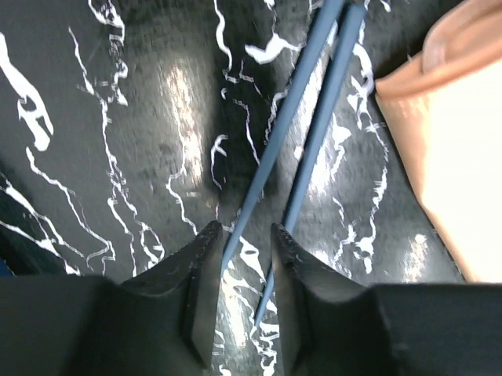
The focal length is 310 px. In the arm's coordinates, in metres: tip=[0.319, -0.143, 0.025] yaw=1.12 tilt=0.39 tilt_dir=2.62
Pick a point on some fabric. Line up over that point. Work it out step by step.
Fabric: pixel (440, 103)
Going straight down, the gripper lands at: (247, 213)
Gap right in the picture ≈ 0.067 m
Gap up in the picture ≈ 0.065 m
Picture right, in the arm's axes = (cos(yaw), sin(yaw)) = (cos(1.12), sin(1.12)) = (0.436, 0.900)
Picture up, in the arm's axes = (-sin(yaw), cos(yaw)) = (-0.900, 0.436)
Move = gap right × picture right + gap up × picture up = 0.067 × (0.436, 0.900) + 0.065 × (-0.900, 0.436) = (-0.029, 0.089) m
Target = tip + move = (0.319, -0.143) + (-0.029, 0.089) = (0.290, -0.054) m
Distance to move = √((-0.029)² + 0.089²) = 0.094 m
Lined up already (within 0.02 m)? 0.094 ≥ 0.02, so no
